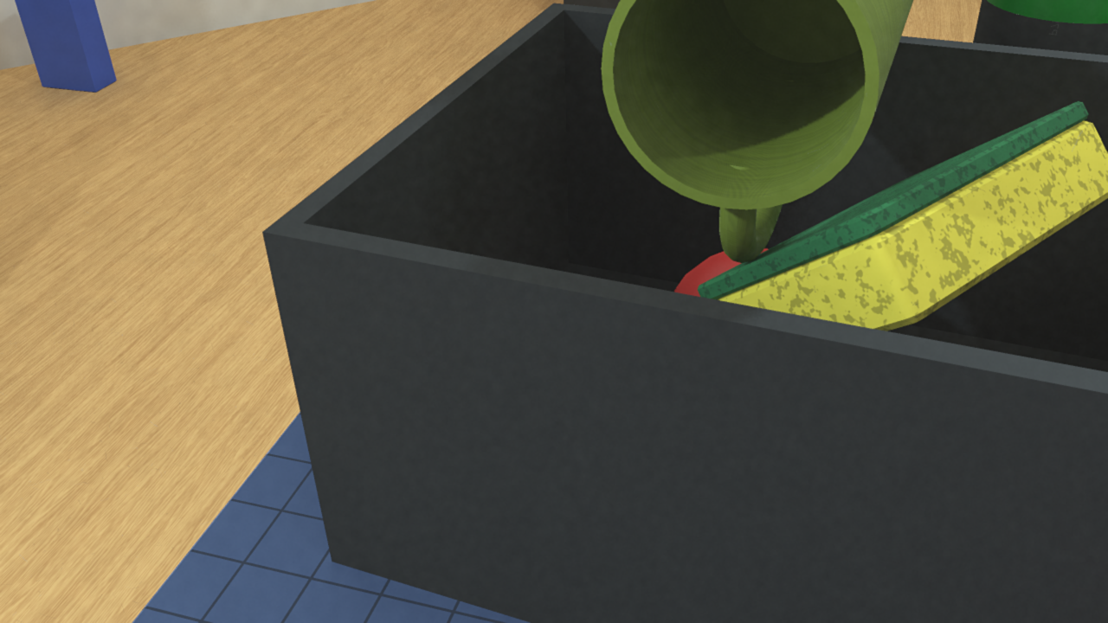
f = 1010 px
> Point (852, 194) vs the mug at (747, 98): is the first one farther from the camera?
Yes.
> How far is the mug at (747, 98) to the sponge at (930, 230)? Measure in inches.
About 3.0 inches.
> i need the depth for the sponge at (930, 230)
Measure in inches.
About 10.2 inches.
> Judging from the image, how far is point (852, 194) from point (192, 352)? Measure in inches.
About 66.4 inches.
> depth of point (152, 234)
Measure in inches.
About 89.1 inches.
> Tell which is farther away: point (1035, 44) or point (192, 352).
Point (192, 352).
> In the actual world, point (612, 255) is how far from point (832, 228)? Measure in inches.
About 7.9 inches.
